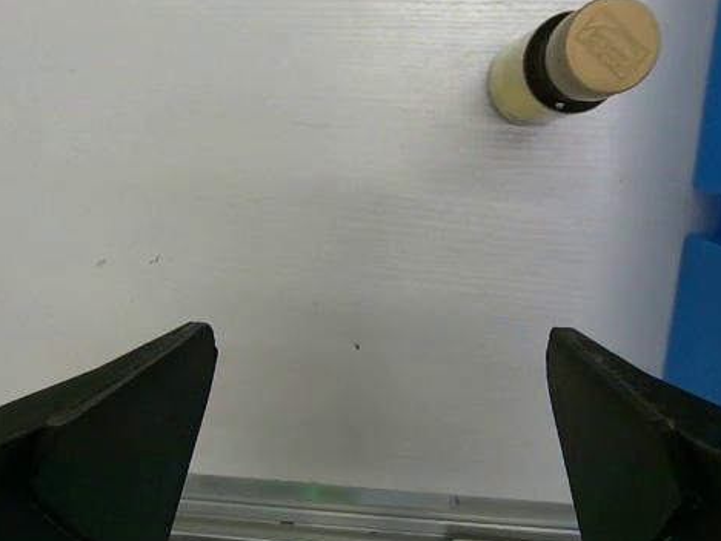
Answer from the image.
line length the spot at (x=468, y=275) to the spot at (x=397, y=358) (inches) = 2.6
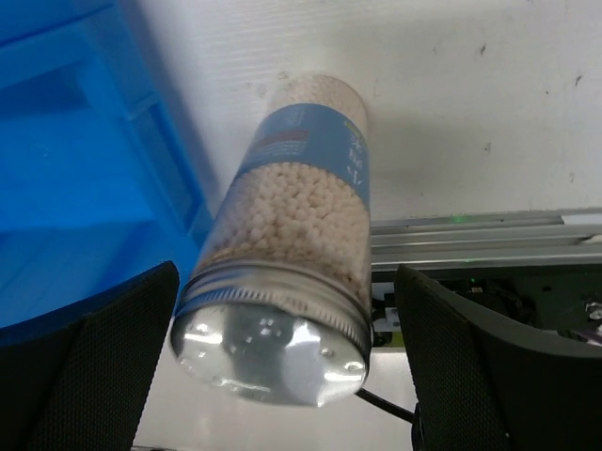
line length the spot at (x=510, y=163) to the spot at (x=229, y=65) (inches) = 6.7
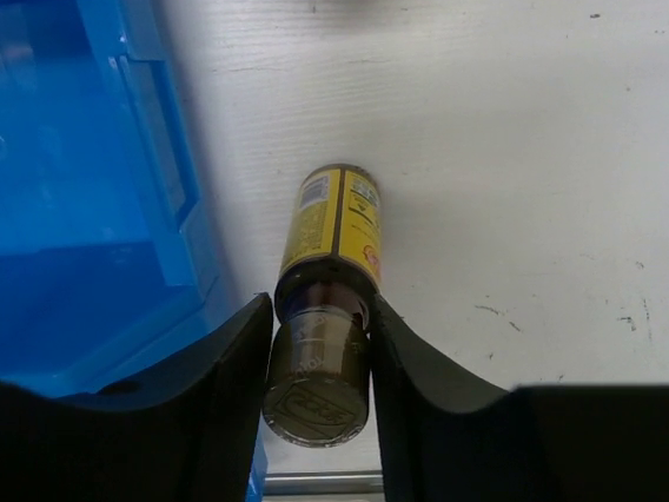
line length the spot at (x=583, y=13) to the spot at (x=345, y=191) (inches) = 5.3
